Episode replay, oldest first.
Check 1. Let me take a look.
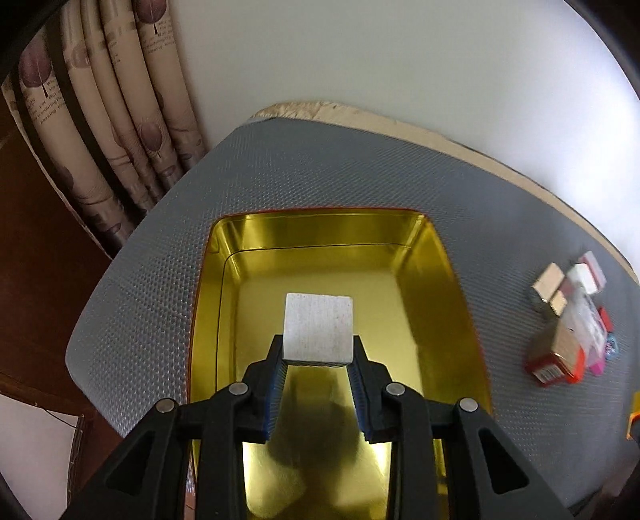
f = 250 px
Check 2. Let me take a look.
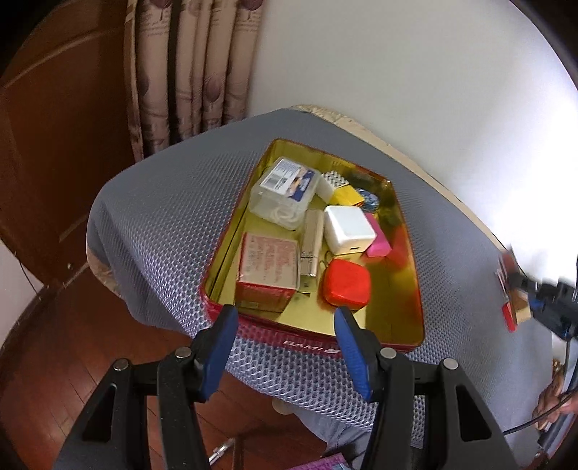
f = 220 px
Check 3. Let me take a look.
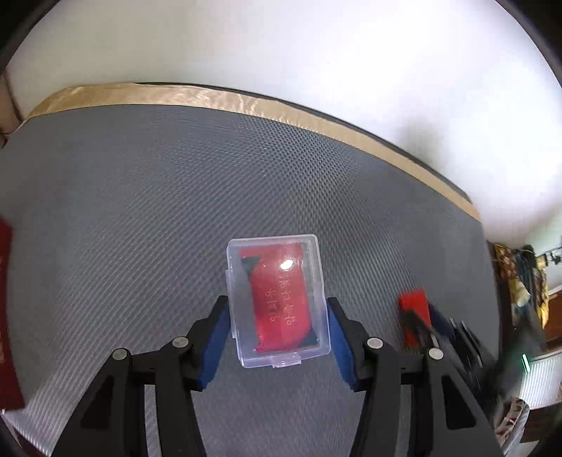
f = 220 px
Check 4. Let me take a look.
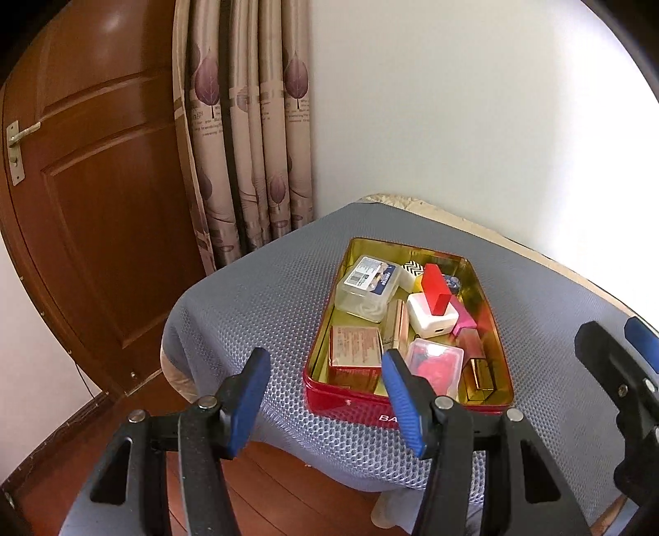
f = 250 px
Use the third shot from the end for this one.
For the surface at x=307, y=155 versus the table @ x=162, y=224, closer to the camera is the table @ x=162, y=224.
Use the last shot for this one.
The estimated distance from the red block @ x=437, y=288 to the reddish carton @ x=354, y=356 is 5 inches.
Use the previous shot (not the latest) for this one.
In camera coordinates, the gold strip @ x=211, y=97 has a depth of 10 inches.
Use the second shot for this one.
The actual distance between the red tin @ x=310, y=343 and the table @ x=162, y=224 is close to 7 inches.
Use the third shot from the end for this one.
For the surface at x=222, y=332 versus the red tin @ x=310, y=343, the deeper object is the red tin @ x=310, y=343.
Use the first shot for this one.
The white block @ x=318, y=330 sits 4 inches from the camera.
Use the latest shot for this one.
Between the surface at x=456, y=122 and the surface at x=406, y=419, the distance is 25 inches.
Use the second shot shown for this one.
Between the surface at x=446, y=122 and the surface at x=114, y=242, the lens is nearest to the surface at x=114, y=242.
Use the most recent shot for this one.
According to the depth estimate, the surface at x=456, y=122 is 17 inches from the camera.
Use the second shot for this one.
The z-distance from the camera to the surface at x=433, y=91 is 13 inches.
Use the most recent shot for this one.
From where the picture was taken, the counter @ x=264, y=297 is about 13 inches away.
